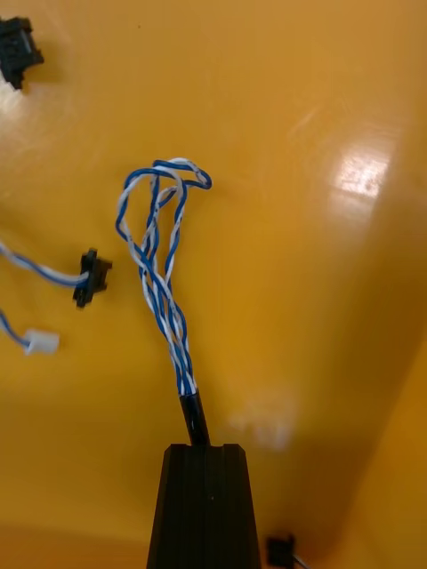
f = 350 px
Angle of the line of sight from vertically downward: 14 degrees
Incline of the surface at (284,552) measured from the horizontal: 6 degrees
